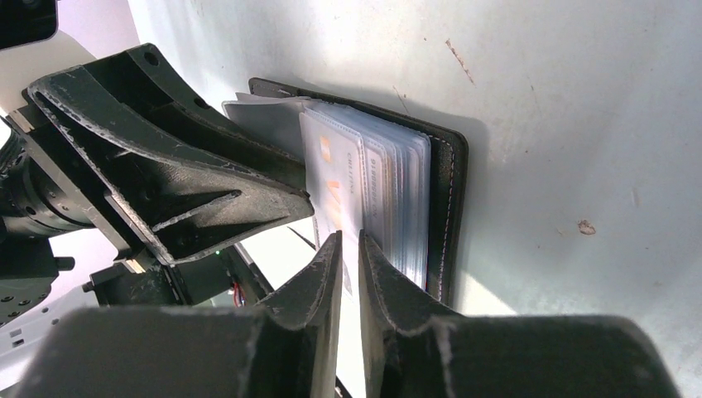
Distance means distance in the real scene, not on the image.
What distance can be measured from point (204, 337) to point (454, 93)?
0.332 feet

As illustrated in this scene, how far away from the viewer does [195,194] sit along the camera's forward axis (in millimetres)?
176

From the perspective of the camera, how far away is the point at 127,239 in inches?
7.05

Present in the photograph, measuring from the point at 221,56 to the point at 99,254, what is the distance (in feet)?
1.986

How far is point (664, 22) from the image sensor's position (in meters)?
0.067

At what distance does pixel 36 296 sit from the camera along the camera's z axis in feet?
0.777

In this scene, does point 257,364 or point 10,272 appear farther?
point 10,272

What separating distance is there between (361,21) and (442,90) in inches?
1.76

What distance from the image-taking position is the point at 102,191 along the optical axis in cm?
17.3

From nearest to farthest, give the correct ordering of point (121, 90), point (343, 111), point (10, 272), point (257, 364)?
point (257, 364) → point (343, 111) → point (121, 90) → point (10, 272)

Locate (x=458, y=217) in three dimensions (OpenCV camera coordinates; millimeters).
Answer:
(37, 6, 125)

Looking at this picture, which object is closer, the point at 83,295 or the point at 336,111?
the point at 336,111

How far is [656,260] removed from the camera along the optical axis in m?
0.082

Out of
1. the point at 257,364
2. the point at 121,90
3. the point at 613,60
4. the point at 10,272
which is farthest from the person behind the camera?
the point at 10,272

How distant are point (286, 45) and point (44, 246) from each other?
0.218m

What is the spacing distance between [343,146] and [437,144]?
37 millimetres

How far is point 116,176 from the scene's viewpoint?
0.161m

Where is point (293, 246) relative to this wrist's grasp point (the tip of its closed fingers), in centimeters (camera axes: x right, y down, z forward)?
(-4.6, 2.0, 13.0)

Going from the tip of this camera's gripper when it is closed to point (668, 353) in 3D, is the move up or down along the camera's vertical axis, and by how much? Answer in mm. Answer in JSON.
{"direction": "down", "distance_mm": 21}

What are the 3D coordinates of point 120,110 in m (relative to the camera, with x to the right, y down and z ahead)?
(-0.103, -0.039, 0.155)

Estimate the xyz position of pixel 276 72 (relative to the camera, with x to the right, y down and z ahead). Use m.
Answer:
(-0.044, -0.072, 0.202)

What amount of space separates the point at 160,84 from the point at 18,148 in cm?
9.7

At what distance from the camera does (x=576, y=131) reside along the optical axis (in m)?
0.086

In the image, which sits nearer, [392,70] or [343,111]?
[392,70]

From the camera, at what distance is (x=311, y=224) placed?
0.772ft

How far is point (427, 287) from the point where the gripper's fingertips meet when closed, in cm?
3.9

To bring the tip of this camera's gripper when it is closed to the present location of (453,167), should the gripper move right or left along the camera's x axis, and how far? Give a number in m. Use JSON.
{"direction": "right", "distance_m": 0.034}
